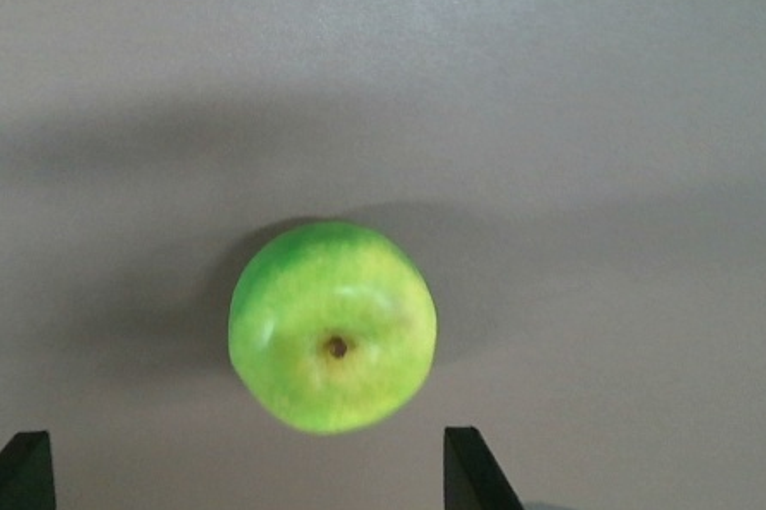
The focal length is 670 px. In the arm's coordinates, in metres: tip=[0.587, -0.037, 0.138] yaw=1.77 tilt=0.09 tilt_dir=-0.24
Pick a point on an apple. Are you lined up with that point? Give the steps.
Apple: at (334, 325)
Going straight down, the gripper lands at: (270, 314)
Offset right in the image ≈ 0.024 m
Offset up in the image ≈ -0.004 m
Image right, in the arm's axes = (cos(yaw), sin(yaw)) = (cos(1.77), sin(1.77)) = (-0.198, 0.980)
Image up, in the arm's axes = (-sin(yaw), cos(yaw)) = (-0.980, -0.198)
Move = offset right · image right + offset up · image up = 0.024 · (-0.198, 0.980) + (-0.004) · (-0.980, -0.198) = (-0.001, 0.024) m
Target = tip + move = (0.587, -0.037) + (-0.001, 0.024) = (0.586, -0.013) m
Length of the move = √((-0.001)² + 0.024²) = 0.024 m
Lined up (within 0.02 m)? 0.024 ≥ 0.02, so no
